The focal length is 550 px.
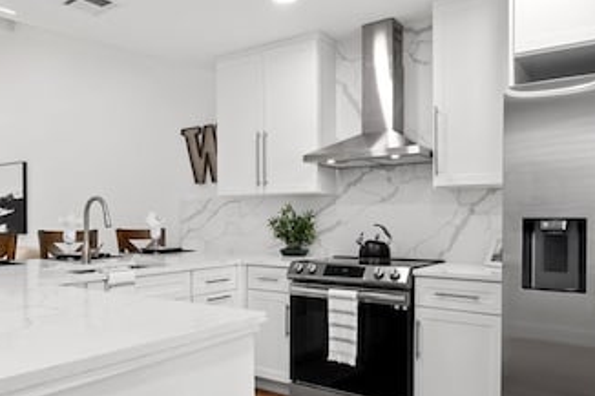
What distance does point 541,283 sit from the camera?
2464mm

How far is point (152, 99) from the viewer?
489 centimetres

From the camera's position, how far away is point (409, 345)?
3010 millimetres

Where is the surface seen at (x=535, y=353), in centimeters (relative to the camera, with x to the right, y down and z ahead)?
(100, 66, 245)

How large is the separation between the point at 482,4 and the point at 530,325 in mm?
1709

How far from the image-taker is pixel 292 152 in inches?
148

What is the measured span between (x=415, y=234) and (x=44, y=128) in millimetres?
4474

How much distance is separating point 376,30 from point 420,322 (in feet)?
5.98

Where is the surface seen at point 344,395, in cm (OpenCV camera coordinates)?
(25, 113, 317)

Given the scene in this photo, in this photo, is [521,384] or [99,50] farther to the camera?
[99,50]

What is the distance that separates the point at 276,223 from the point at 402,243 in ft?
2.91

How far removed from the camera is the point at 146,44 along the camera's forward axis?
3.89 m

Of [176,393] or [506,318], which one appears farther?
[506,318]

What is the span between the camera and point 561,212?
2.41m

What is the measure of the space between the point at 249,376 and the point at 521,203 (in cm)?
153

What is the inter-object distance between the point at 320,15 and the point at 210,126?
1.42 meters

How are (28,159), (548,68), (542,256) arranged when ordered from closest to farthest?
(542,256), (548,68), (28,159)

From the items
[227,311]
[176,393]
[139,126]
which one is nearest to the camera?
[176,393]

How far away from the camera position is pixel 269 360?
3.51 meters

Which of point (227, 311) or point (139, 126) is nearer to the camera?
point (227, 311)

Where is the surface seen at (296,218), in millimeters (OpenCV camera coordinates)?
(-22, 144, 3891)

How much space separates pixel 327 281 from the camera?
10.6 feet

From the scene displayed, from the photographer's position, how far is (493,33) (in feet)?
10.1
